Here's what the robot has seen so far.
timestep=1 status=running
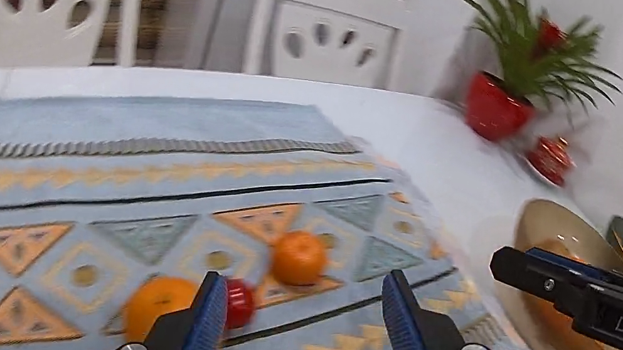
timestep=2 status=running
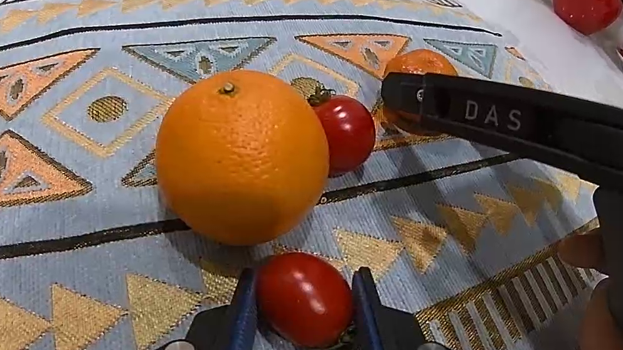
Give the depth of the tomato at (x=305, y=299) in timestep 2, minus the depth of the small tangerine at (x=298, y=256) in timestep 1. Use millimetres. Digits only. -174
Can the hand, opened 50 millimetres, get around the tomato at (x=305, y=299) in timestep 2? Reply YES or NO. YES
